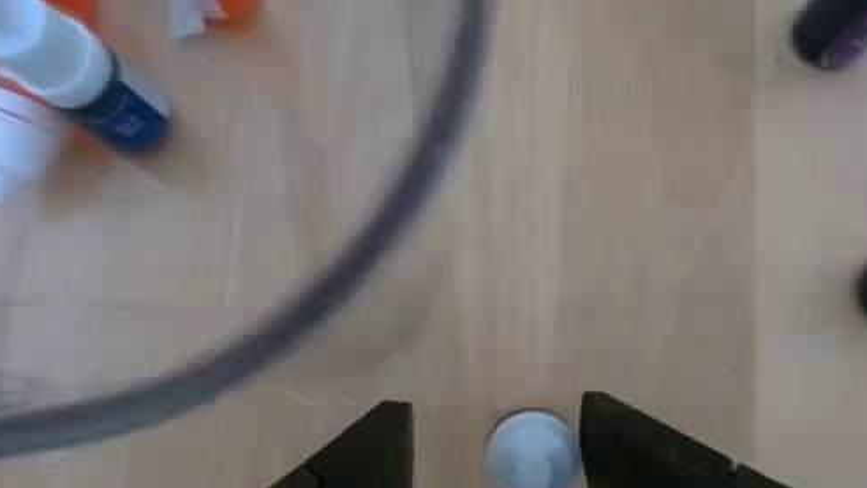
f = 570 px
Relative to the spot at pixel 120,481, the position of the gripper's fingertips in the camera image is higher.
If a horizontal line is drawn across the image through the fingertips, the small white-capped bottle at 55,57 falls above it.
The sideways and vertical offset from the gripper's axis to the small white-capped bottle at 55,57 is 9 centimeters to the left and 6 centimeters up.
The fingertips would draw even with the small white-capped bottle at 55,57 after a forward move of 3 centimeters.
